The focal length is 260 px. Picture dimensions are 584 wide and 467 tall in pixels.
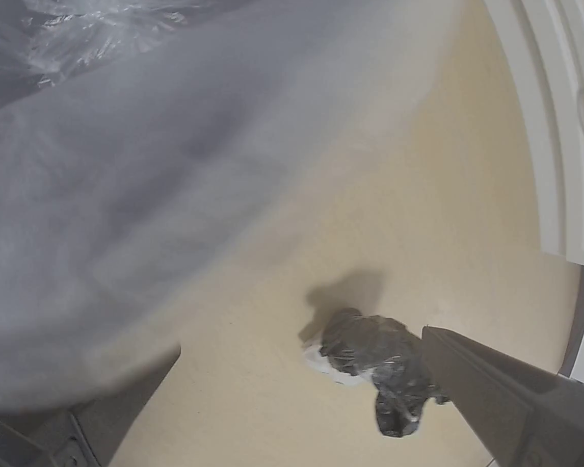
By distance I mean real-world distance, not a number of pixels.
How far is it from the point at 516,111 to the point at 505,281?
38.9 centimetres

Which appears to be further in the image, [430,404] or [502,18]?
[430,404]

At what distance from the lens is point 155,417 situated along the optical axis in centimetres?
29.1

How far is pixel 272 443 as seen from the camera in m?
0.37

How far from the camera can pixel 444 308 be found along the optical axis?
44.2cm

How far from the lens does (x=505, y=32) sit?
1.147 feet

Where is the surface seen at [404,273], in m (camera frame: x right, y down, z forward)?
(0.170, 0.062, 0.381)

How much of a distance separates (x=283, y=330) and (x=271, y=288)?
6.2cm

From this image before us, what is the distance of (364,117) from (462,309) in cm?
42.5

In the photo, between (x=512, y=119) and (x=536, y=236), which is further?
(x=536, y=236)

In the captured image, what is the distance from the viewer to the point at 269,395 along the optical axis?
1.127ft

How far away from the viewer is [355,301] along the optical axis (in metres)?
0.36

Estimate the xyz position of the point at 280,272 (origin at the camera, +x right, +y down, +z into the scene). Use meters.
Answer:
(-0.013, 0.045, 0.307)

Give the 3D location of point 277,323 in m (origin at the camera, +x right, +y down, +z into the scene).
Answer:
(-0.017, 0.111, 0.321)

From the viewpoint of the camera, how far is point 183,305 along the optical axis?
0.894 ft

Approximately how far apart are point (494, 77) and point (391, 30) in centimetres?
27.8

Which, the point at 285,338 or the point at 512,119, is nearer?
the point at 285,338

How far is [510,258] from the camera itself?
513 mm

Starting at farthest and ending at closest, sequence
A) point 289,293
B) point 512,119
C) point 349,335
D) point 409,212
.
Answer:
point 512,119
point 409,212
point 289,293
point 349,335

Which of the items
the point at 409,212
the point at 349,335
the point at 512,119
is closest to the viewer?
the point at 349,335

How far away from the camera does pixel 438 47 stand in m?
0.32

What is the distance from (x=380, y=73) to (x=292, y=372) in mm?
417

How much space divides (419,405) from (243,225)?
25.6 centimetres
